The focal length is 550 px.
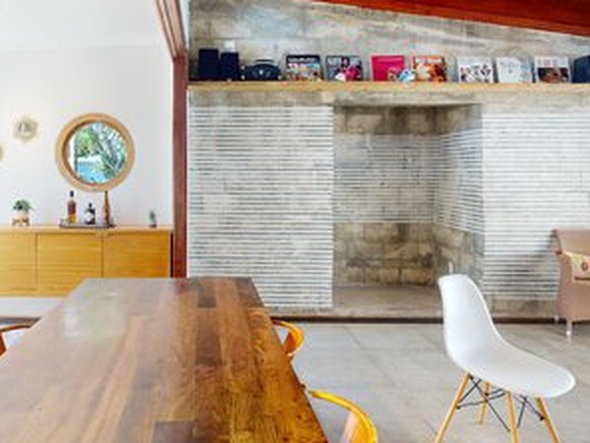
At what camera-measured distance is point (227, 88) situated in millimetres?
4878

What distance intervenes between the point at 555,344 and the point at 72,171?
14.6 feet

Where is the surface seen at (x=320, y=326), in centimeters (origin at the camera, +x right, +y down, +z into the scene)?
(20, 92, 509)

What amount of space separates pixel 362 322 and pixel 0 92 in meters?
4.09

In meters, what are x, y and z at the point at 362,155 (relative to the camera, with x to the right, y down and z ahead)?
(0.72, -0.74, 6.29)

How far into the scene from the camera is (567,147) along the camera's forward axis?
552 cm

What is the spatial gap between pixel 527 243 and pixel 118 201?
3.83 metres

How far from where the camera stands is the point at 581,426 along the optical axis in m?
3.40

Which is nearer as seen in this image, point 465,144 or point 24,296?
point 24,296

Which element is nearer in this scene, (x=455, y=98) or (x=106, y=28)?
(x=106, y=28)

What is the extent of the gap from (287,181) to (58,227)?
2.14 m

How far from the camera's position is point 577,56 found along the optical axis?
5581 millimetres

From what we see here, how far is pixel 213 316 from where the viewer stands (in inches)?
89.2

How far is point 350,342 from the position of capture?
184 inches

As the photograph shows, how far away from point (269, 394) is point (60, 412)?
544mm

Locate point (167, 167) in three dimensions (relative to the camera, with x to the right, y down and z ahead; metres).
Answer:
(-1.24, -0.52, 5.22)

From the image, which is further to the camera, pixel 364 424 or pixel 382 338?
pixel 382 338

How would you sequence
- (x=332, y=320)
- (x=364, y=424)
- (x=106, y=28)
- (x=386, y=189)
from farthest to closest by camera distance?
(x=386, y=189) → (x=332, y=320) → (x=106, y=28) → (x=364, y=424)

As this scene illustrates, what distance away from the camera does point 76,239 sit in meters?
4.72

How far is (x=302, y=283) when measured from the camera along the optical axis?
5231 mm

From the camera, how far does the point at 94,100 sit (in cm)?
509

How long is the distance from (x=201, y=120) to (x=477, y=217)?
2.74m

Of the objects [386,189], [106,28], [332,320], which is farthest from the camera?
[386,189]
